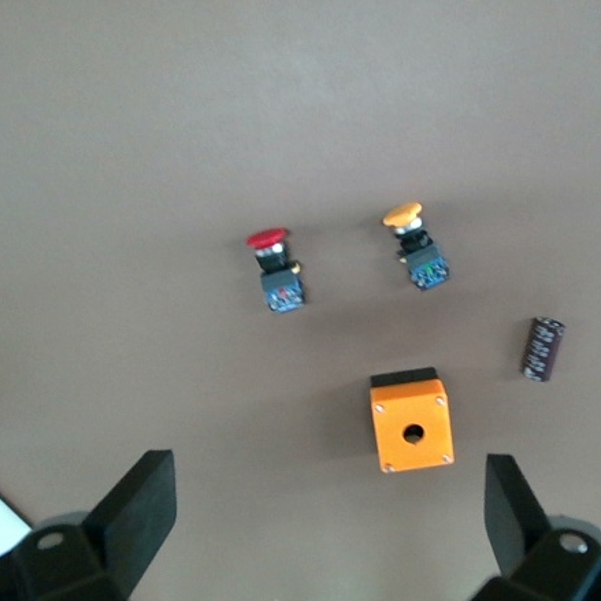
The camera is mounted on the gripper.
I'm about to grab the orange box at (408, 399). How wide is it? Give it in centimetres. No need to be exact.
7
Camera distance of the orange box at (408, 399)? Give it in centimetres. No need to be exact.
51
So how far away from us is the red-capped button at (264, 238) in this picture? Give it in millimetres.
497
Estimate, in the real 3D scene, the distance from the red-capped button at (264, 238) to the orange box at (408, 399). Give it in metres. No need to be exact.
0.20
